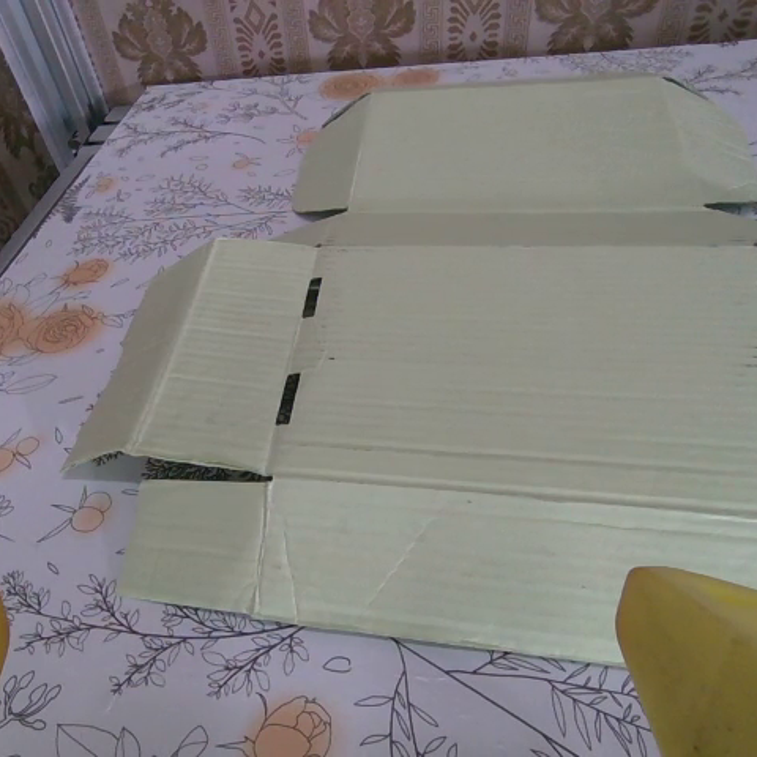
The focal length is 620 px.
How far apart sideways are the gripper tips and the paper box at (x=491, y=425), and in what direction?
Answer: Best guess: 0.052 meters to the right.
Robot, how far forward along the tool axis is the paper box at (x=491, y=425) from your fingertips?
Answer: 0.080 meters more.
